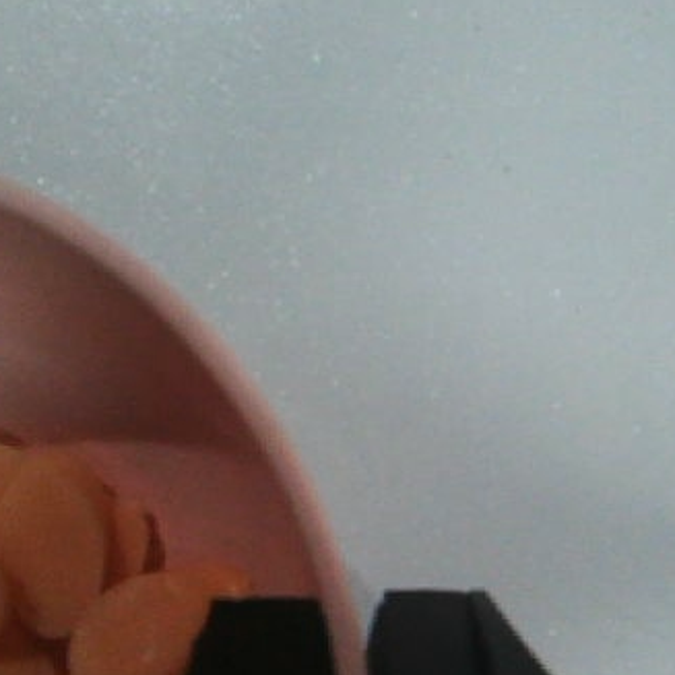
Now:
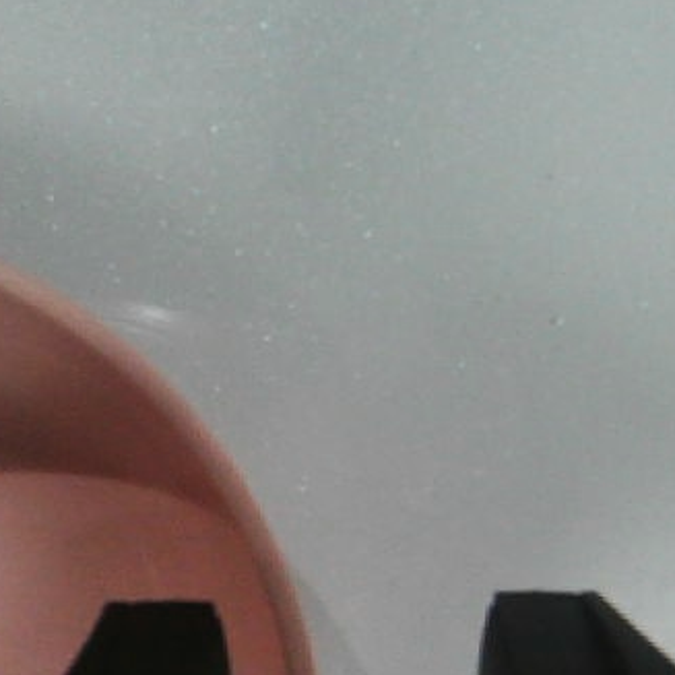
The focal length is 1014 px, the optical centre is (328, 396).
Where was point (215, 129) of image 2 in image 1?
[129, 28]
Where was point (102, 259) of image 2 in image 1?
[30, 172]
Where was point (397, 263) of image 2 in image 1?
[334, 134]
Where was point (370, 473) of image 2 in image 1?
[341, 352]
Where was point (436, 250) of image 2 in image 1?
[372, 117]
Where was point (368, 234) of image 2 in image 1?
[300, 110]
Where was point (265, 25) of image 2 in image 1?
out of view
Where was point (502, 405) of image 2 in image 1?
[465, 261]
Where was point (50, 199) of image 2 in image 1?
out of view
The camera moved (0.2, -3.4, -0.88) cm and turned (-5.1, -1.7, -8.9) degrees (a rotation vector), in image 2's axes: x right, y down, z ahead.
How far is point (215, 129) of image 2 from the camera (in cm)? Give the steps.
Same point in image 1: (129, 28)
Lens distortion: small
Corrected for the turn = (129, 28) rotated by (5.1, 1.7, 8.9) degrees = (221, -101)
Shift in y = -101 - 129 = -230 px
Pixels from centre = -101 - 396 = -497 px
Depth = (focal length * move down - pixels from centre * move ahead) / shift = (1014 * (-3.4) - (-497) * (-0.88)) / (-230) = (-3447.6 - 437.36) / (-230) = -3884.96 / (-230) = 16.9 cm
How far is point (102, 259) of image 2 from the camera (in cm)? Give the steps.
Same point in image 1: (30, 172)
Lens distortion: small
Corrected for the turn = (30, 172) rotated by (5.1, 1.7, 8.9) degrees = (101, 35)
Shift in y = 35 - 259 = -224 px
Pixels from centre = 35 - 396 = -361 px
Depth = (focal length * move down - pixels from centre * move ahead) / shift = (1014 * (-3.4) - (-361) * (-0.88)) / (-224) = (-3447.6 - 317.68) / (-224) = -3765.28 / (-224) = 16.8 cm
